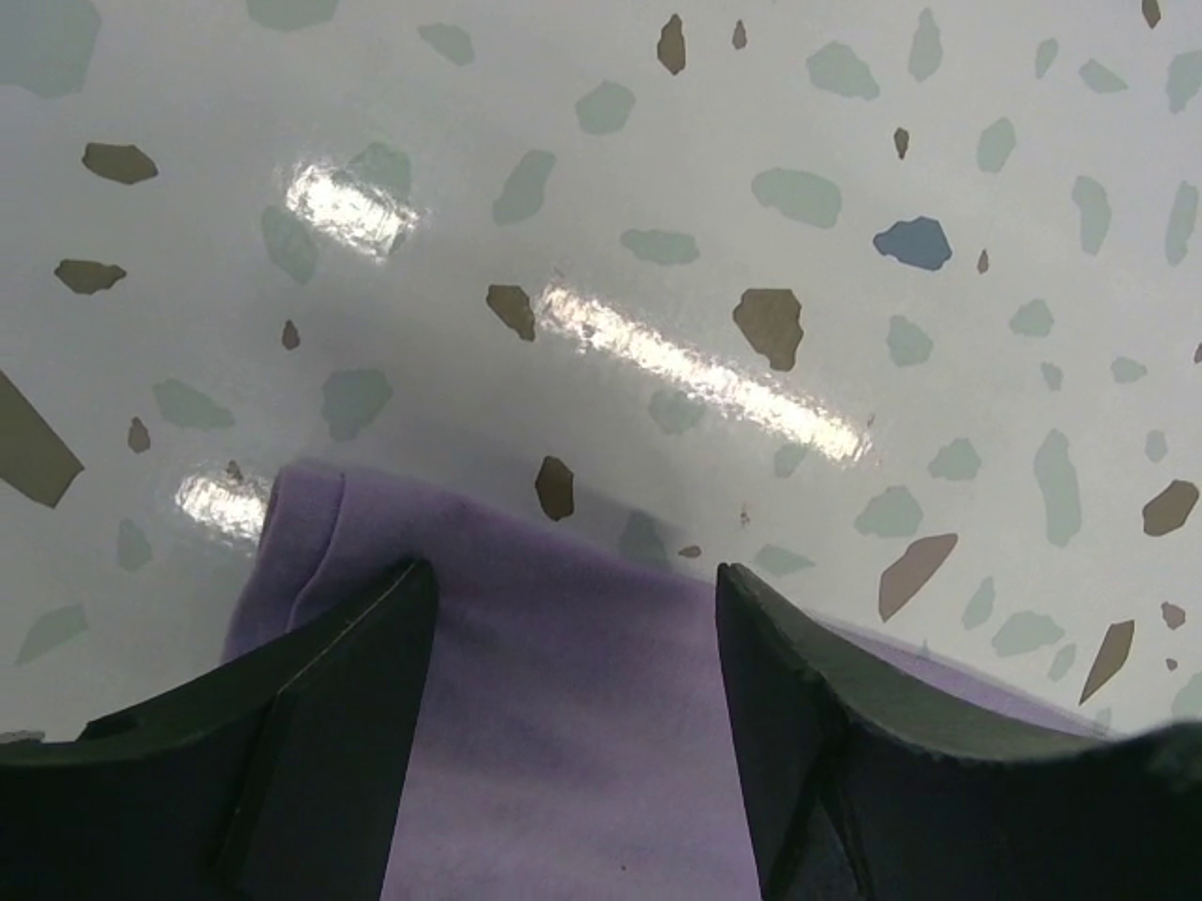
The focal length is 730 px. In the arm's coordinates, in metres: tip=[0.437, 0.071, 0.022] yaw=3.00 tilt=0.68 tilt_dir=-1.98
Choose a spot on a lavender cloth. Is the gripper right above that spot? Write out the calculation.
Lavender cloth: at (573, 774)
Going straight down, the gripper lands at: (565, 562)
Gap right in the image ~ 0.003 m
Gap up in the image ~ -0.053 m
Image right, in the arm's axes = (cos(yaw), sin(yaw)) = (cos(3.00), sin(3.00)) = (-0.990, 0.141)
Image up, in the arm's axes = (-sin(yaw), cos(yaw)) = (-0.141, -0.990)
Move = gap right * image right + gap up * image up = 0.003 * (-0.990, 0.141) + (-0.053) * (-0.141, -0.990) = (0.005, 0.053) m
Goal = tip + move = (0.437, 0.071) + (0.005, 0.053) = (0.442, 0.124) m
Distance to move = sqrt(0.005**2 + 0.053**2) = 0.053 m
Lined up (within 0.02 m)? 0.053 >= 0.02, so no
